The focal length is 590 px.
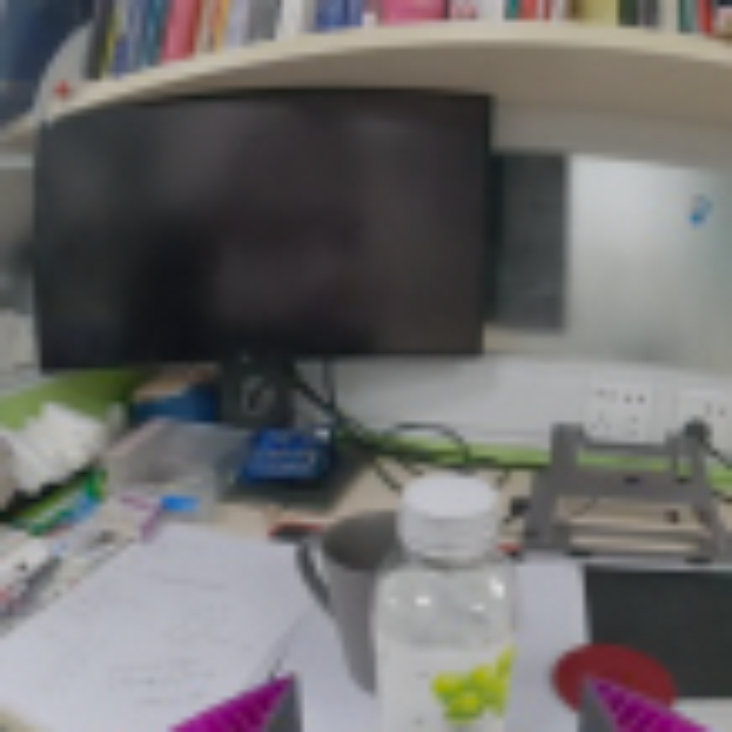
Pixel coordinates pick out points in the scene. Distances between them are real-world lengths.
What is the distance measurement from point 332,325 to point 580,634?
431 millimetres

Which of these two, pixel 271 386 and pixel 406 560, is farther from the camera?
pixel 271 386

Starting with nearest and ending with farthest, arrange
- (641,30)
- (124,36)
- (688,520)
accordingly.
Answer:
(641,30) < (688,520) < (124,36)

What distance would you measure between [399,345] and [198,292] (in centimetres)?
24.5

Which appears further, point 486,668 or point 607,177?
point 607,177

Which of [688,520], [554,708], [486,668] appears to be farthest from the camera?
[688,520]

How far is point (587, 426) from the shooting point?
0.700 m

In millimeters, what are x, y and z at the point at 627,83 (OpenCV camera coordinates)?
(258, -306, 517)

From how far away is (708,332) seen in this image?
0.660m

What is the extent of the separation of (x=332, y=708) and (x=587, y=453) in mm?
492

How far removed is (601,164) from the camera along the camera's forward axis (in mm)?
668

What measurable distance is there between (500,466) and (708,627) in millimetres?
387

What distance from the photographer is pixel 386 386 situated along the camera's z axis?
77.6 cm

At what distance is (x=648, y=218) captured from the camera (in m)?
0.663

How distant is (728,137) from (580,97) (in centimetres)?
20.6

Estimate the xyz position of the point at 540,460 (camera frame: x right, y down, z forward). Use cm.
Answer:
(22.6, 11.9, 73.2)

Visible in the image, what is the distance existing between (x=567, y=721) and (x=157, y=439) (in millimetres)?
564

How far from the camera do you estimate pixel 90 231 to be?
64.5cm

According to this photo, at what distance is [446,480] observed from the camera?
8.82 inches

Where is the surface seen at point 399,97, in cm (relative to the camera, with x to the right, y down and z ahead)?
(3.0, -31.1, 62.4)

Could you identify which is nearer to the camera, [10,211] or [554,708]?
[554,708]

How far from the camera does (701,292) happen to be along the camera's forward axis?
25.80 inches

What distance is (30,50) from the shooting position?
0.624 meters
